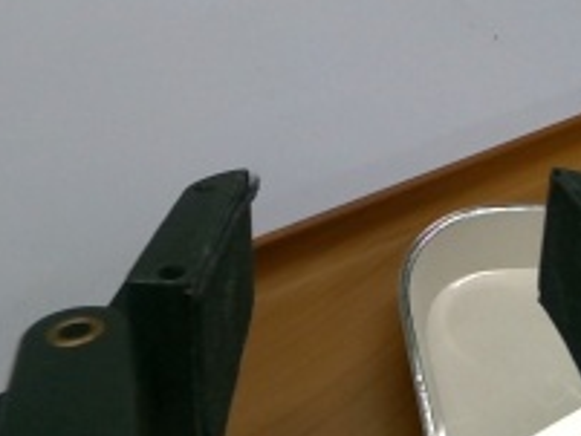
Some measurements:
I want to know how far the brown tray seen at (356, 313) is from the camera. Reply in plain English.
That's 0.162 m.
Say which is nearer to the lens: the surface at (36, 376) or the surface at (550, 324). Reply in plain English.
Going with the surface at (36, 376).
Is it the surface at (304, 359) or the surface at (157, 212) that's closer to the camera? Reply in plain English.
Going with the surface at (304, 359).
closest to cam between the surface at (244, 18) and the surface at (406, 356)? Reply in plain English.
That would be the surface at (406, 356).
